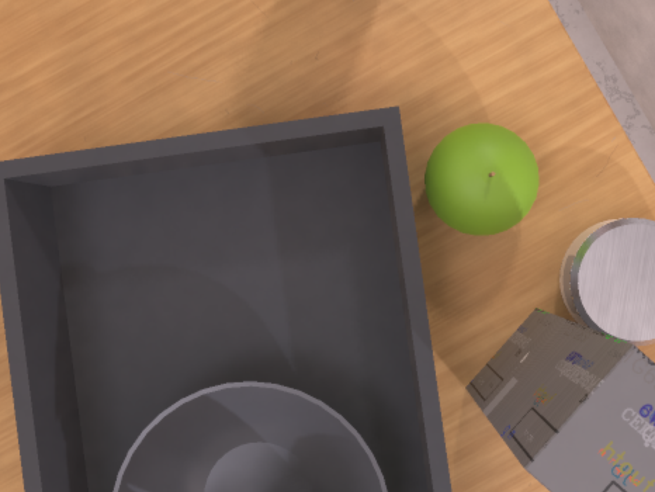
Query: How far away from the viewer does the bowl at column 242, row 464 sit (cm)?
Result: 53.6 centimeters.
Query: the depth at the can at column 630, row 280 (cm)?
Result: 49.6 centimeters.
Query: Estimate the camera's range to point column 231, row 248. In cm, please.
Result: 53.9 centimeters.
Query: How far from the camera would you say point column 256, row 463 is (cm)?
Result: 53.5 centimeters.
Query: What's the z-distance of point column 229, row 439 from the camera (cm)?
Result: 53.5 centimeters.
